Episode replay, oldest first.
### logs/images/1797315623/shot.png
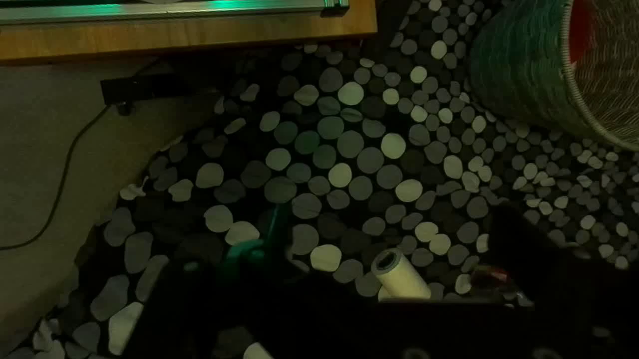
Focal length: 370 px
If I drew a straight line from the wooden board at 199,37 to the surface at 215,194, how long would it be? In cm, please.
roughly 24.0 cm
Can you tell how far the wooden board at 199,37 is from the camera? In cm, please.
roughly 53.0 cm
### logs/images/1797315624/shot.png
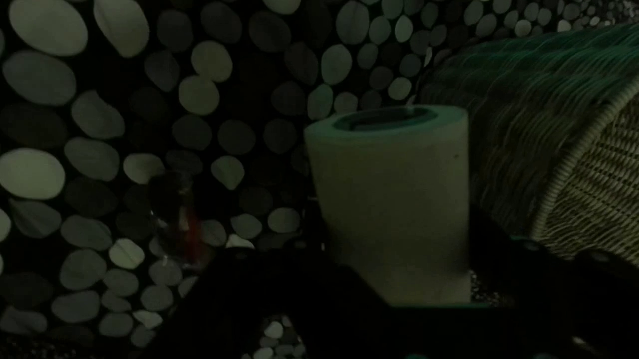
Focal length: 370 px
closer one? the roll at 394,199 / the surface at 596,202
the roll at 394,199
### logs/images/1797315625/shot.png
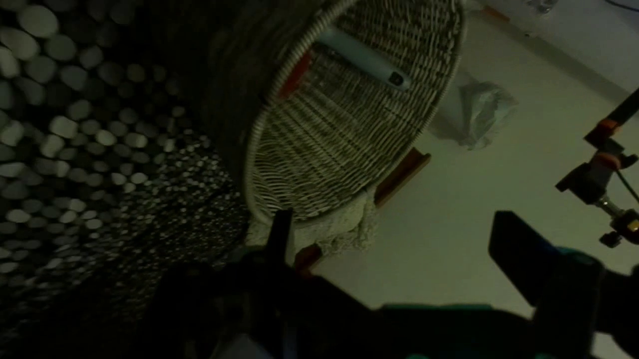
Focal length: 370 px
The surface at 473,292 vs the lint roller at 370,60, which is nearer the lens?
the lint roller at 370,60
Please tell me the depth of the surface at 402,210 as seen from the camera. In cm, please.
roughly 139.8 cm
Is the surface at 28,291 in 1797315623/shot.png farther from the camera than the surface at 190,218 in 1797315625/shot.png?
yes
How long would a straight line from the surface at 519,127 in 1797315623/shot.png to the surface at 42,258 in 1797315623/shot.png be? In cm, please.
roughly 149.8 cm
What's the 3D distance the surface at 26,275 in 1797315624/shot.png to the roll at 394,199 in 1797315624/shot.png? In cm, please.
roughly 48.4 cm
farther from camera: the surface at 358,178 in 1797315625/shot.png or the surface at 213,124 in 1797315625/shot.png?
the surface at 358,178 in 1797315625/shot.png
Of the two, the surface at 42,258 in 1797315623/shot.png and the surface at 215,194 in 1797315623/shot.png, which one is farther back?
the surface at 42,258 in 1797315623/shot.png
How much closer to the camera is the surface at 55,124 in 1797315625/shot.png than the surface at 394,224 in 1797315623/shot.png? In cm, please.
23.2 cm
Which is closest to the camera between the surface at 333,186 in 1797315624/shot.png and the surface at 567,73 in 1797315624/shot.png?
the surface at 333,186 in 1797315624/shot.png
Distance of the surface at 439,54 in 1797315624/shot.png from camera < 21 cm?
no
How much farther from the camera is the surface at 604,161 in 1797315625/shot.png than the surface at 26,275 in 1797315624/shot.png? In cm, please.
7.2 cm
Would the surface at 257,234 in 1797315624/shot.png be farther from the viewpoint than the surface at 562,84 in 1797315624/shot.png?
yes
